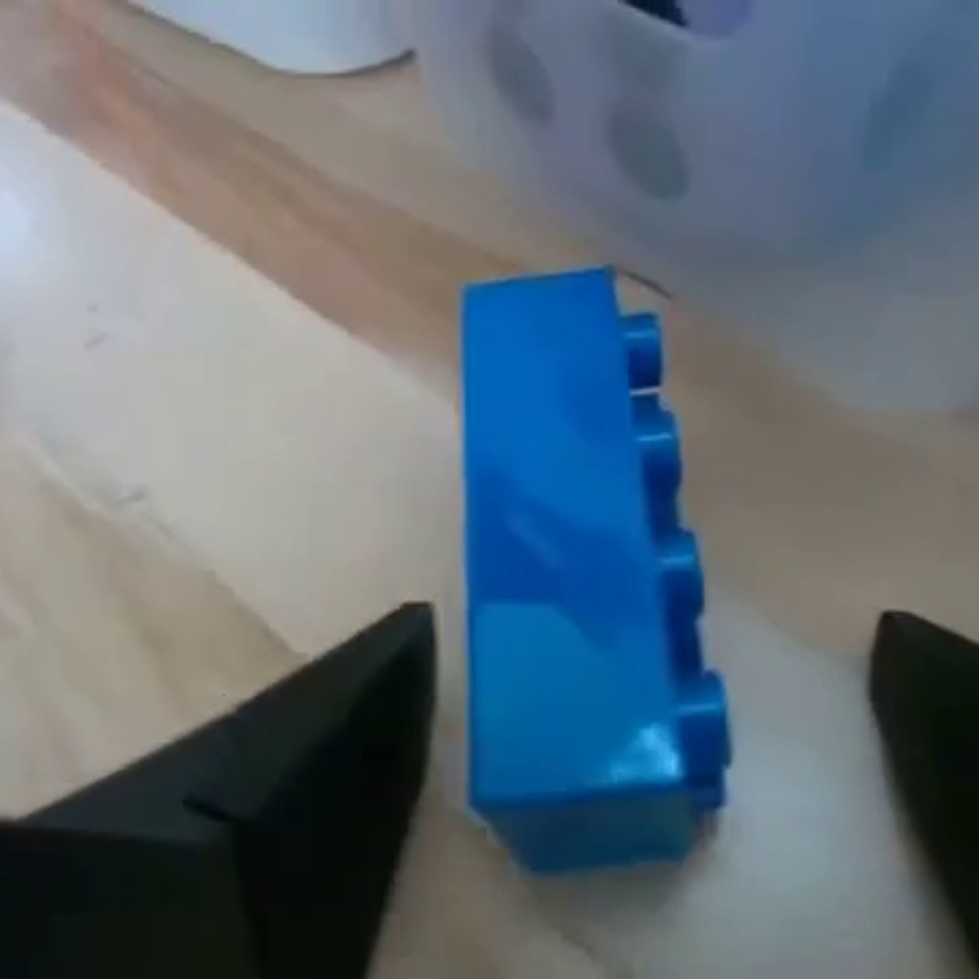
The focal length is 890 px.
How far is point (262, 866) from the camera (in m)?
0.060
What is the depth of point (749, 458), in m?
0.125
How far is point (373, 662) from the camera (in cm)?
8.7
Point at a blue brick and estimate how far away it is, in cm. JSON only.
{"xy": [580, 556], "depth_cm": 8.6}
